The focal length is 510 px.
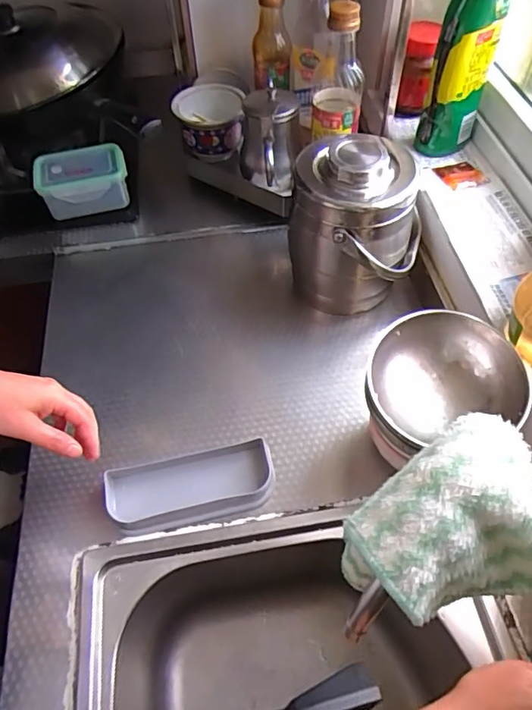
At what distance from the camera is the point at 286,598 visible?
657 mm

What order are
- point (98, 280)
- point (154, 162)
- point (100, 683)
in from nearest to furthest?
point (100, 683) < point (98, 280) < point (154, 162)

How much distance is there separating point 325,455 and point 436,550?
1.233 ft

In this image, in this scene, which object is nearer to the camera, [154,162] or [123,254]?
[123,254]

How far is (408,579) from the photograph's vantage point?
22.9 cm

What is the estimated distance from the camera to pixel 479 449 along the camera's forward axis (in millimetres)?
250

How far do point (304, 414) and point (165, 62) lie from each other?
0.909 m

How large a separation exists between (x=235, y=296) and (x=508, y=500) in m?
0.602

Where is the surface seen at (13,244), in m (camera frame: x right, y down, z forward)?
(-0.415, -0.181, 0.834)

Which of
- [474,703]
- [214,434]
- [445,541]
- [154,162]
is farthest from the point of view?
[154,162]

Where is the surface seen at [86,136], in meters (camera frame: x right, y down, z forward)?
(-0.332, -0.405, 0.941)

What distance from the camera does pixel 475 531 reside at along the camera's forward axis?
0.236m

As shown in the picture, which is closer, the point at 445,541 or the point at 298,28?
the point at 445,541

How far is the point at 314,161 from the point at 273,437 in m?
0.342

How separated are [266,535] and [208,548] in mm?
63

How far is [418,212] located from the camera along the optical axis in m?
0.689

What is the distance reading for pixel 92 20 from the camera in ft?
2.911

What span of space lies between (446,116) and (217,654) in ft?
2.586

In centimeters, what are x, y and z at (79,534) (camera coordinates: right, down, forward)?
(-20.5, 19.6, 55.7)

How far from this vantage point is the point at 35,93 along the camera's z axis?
799mm

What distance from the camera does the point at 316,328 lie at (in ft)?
2.381

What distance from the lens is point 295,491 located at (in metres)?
0.580

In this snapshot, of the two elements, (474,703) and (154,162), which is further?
(154,162)
